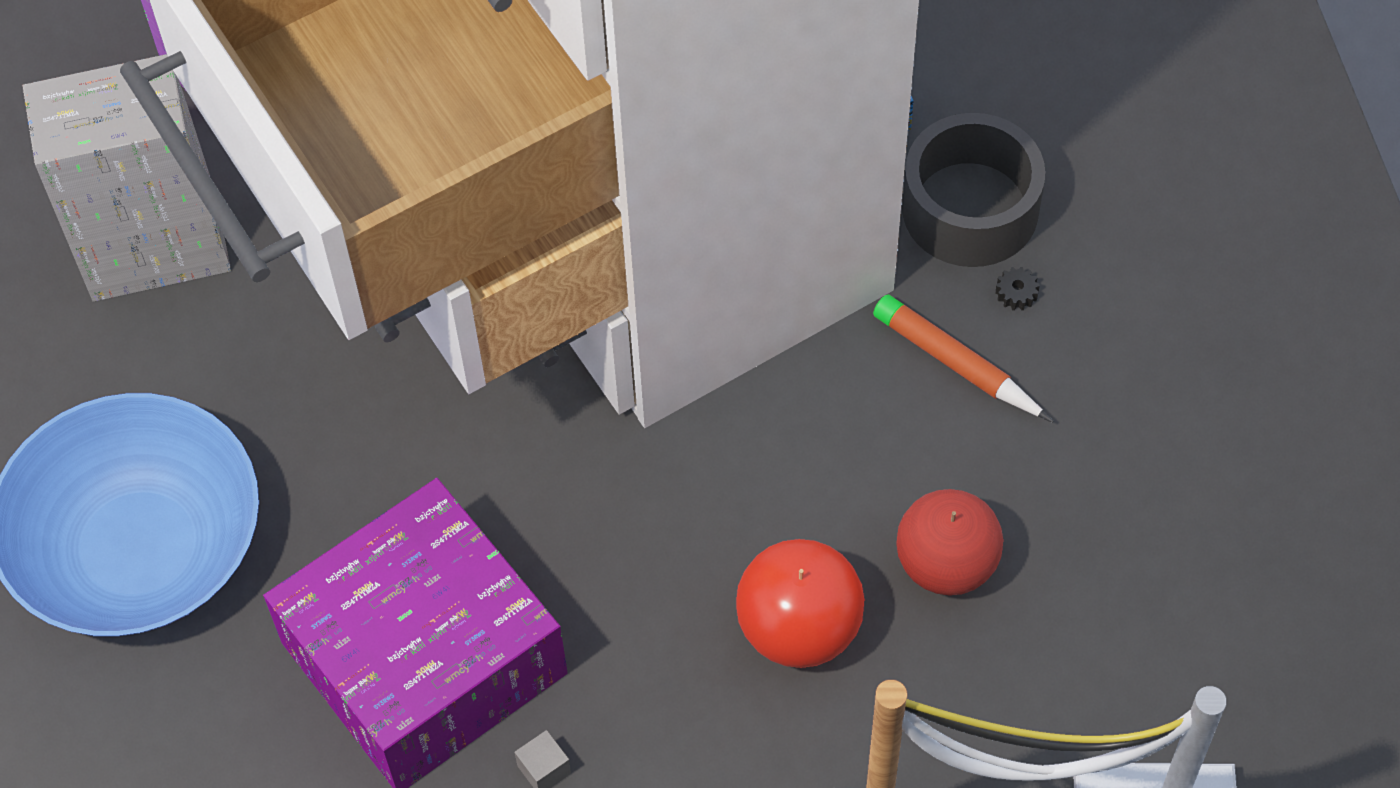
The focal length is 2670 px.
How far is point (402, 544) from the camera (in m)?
1.639
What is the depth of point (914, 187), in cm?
179.1
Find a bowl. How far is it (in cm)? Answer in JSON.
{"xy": [124, 514], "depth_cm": 173.1}
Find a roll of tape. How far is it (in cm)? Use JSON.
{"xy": [981, 148], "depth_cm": 184.0}
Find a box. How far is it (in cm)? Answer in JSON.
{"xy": [121, 182], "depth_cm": 170.7}
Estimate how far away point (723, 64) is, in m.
1.465
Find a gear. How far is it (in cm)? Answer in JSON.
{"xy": [1020, 282], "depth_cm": 180.1}
